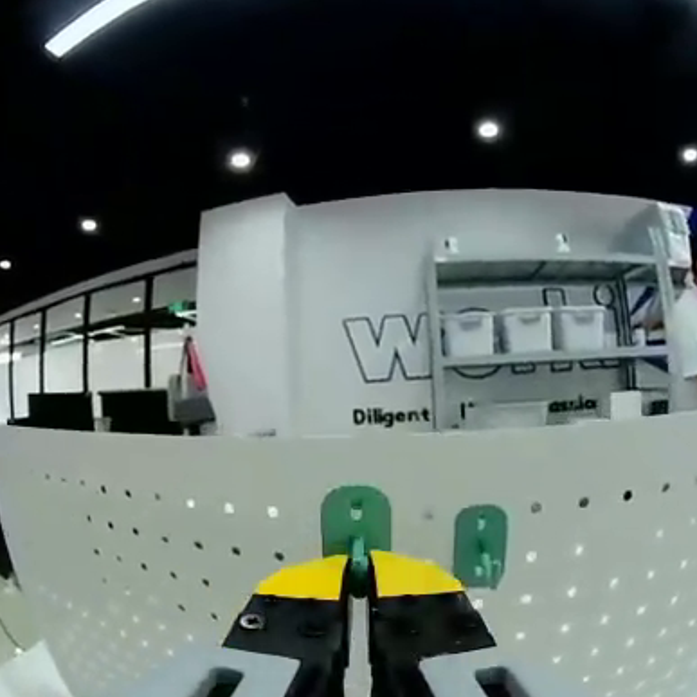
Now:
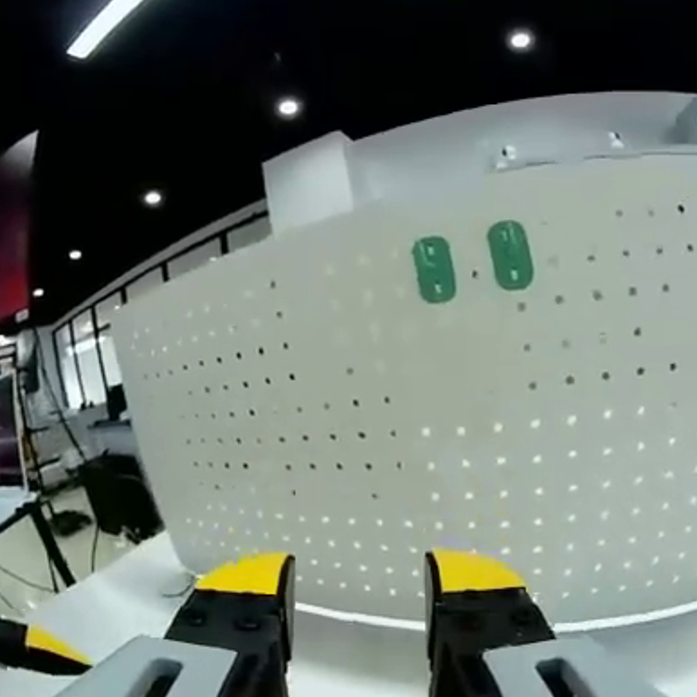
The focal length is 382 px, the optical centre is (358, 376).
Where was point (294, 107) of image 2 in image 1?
[246, 160]
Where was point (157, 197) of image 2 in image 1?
[94, 224]
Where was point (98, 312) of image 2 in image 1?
[16, 328]
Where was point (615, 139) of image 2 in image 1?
[562, 242]
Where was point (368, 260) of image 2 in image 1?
[289, 524]
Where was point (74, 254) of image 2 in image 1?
[4, 263]
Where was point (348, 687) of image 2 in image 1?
out of view
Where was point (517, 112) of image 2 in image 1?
[467, 201]
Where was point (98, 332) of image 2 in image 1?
[14, 347]
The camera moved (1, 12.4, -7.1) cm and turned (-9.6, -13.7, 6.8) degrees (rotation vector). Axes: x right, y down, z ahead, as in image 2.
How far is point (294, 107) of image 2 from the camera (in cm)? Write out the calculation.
In image 1: (246, 160)
Lens distortion: too large to triangulate
Depth by eye: about 204.6 cm
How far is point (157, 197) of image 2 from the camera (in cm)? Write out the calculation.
In image 1: (94, 224)
Lens distortion: too large to triangulate
Depth by eye: about 291.4 cm
